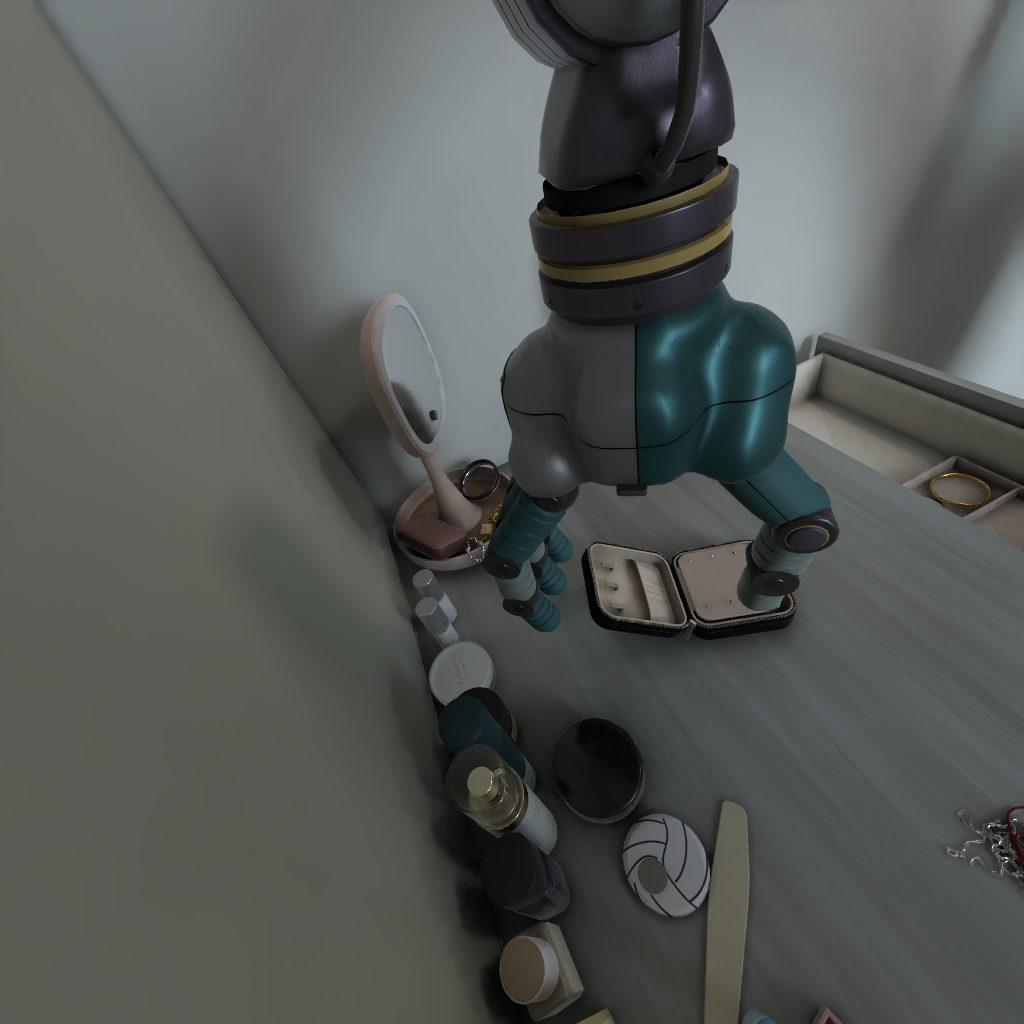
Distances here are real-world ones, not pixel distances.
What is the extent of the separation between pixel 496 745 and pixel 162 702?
9.10 inches

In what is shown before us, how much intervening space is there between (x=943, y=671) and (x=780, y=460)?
12.28 inches

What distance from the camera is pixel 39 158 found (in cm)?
24.3

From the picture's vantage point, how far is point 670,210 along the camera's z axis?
15.9 centimetres

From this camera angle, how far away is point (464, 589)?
59.7 centimetres

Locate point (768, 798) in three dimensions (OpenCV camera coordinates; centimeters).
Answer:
(20.6, 23.0, 36.6)

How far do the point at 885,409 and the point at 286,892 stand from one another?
973mm

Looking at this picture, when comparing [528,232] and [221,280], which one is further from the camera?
[528,232]

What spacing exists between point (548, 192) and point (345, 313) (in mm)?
435

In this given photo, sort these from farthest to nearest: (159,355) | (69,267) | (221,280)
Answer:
1. (221,280)
2. (159,355)
3. (69,267)

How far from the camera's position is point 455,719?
31.6 cm

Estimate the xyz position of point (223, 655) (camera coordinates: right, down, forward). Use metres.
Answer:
(-0.124, 0.062, 0.196)

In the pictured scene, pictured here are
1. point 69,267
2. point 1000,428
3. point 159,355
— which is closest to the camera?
point 69,267

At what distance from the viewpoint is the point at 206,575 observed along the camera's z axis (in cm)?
21.1

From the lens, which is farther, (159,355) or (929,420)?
(929,420)

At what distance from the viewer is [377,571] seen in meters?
0.533

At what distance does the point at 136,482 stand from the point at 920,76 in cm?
103.7

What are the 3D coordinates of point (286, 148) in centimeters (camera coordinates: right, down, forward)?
(-21.8, -35.2, 44.1)

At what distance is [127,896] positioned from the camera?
4.55 inches

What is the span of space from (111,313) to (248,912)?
28.0 cm

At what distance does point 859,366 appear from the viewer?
77.7 centimetres

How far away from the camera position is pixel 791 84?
0.577 m

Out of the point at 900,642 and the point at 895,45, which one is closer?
the point at 900,642
